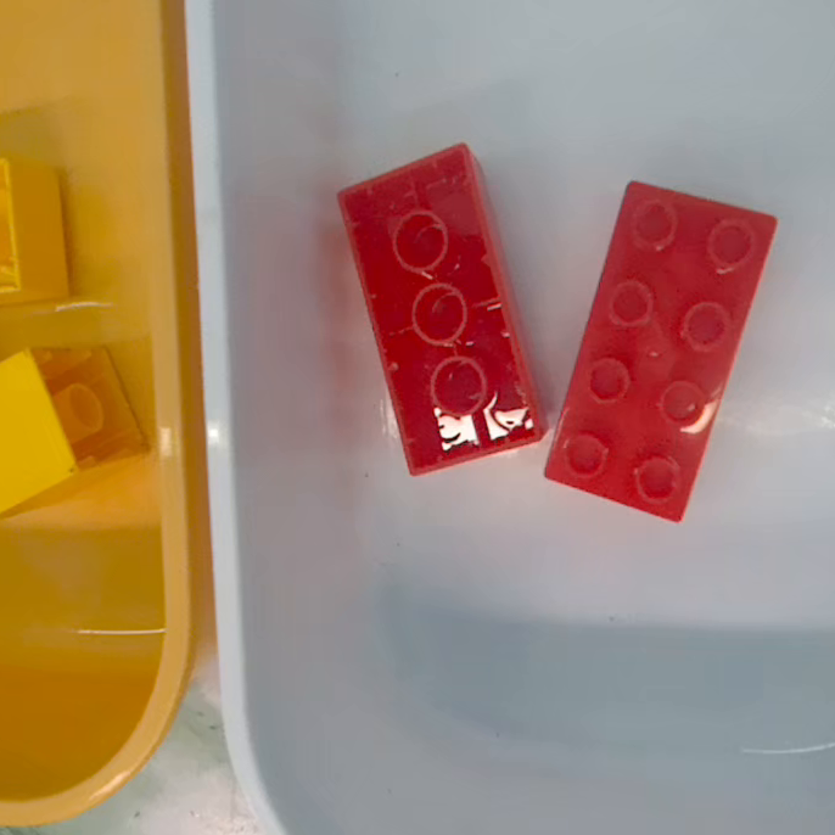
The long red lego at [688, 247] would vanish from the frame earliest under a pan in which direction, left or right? Left
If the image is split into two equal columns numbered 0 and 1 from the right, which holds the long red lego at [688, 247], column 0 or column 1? Column 0
